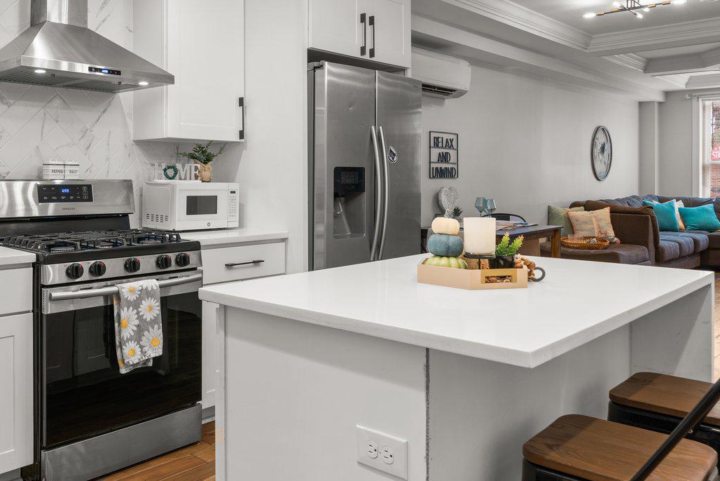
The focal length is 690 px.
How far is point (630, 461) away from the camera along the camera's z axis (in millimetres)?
1503

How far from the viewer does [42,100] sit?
309 cm

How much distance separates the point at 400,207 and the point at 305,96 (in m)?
0.92

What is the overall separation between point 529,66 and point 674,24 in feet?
4.22

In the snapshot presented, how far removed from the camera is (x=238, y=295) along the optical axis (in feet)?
5.57

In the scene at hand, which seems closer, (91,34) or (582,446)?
(582,446)

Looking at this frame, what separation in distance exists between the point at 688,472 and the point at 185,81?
273 cm

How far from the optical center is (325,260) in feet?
11.7

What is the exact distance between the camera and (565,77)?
8.16 meters

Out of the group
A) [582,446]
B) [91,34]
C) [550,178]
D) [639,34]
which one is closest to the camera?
[582,446]

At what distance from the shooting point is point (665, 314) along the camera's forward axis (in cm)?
242

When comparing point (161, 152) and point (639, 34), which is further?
point (639, 34)

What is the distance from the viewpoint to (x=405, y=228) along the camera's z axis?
4.10 meters

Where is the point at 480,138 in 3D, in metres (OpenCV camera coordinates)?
(1.16, -1.04, 7.10)

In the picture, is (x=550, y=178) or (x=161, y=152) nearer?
(x=161, y=152)

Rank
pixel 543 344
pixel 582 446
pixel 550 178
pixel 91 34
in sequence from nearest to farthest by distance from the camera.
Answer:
pixel 543 344 < pixel 582 446 < pixel 91 34 < pixel 550 178

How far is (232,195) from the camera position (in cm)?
359

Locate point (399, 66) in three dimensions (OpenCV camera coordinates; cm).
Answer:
(23, -107, 422)

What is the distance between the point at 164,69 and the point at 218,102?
0.37m

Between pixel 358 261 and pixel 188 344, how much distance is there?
115 centimetres

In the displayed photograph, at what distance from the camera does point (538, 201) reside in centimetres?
824

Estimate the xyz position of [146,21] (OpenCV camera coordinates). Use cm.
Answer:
(-112, -115, 339)

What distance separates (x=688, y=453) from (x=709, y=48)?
7.53 metres
